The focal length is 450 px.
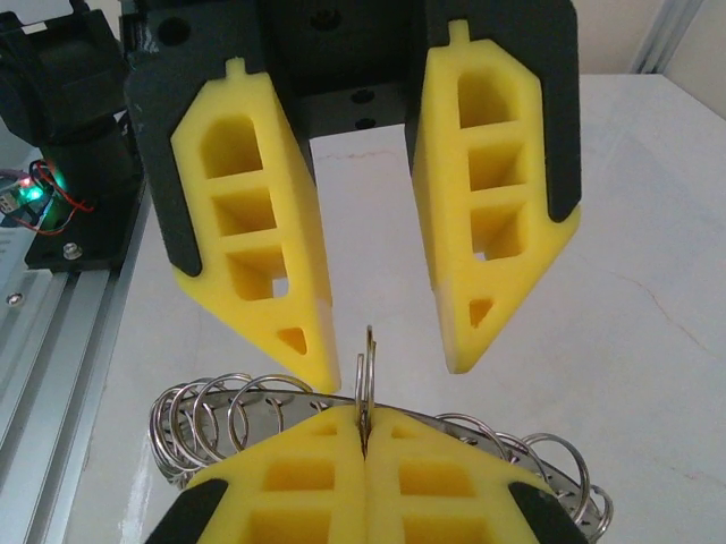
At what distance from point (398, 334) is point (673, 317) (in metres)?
0.22

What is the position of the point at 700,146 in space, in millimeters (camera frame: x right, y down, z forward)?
(411, -152, 534)

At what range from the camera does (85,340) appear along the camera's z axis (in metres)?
0.30

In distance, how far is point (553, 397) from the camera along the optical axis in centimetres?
29.2

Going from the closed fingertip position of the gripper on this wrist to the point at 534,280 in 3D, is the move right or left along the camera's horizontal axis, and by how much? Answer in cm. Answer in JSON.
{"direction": "right", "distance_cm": 3.2}

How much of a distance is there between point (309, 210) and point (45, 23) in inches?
11.95

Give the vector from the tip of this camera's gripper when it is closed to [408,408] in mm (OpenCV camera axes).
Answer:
(29, 52, 185)

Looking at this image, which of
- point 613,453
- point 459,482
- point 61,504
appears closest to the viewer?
point 459,482

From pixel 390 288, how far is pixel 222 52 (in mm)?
277

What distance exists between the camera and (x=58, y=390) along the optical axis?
27.4 centimetres

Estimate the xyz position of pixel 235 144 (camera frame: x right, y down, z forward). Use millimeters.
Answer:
(-25, -25, 88)

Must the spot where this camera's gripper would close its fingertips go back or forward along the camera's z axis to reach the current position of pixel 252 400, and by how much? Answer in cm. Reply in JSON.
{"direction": "forward", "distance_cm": 9.2}

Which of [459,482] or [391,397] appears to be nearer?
[459,482]

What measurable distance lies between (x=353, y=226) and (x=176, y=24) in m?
0.31

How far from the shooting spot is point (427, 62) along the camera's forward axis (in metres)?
0.08

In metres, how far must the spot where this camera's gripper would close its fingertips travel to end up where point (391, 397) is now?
0.20

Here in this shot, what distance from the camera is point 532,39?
0.08 metres

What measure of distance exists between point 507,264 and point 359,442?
42 mm

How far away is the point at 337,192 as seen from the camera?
16.74 inches

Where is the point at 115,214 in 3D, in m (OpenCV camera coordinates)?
(-0.207, -0.048, 0.372)

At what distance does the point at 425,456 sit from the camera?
7.1 cm

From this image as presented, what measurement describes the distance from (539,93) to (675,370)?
1.041 ft

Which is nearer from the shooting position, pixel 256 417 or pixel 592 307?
pixel 256 417

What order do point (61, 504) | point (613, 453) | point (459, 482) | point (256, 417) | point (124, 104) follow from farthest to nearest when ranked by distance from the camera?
point (124, 104) > point (613, 453) > point (61, 504) > point (256, 417) > point (459, 482)

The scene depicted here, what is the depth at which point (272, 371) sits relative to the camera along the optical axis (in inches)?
11.44

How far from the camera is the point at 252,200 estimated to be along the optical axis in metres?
0.09

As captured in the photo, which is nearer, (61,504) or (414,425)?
(414,425)
